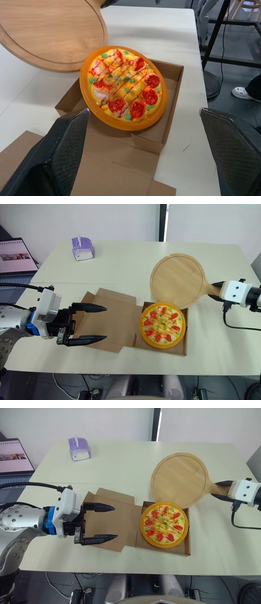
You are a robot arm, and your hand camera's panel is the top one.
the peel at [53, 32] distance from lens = 28.4cm
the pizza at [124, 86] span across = 16.1cm
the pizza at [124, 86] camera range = 27.4cm
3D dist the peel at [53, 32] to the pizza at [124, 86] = 15.9cm
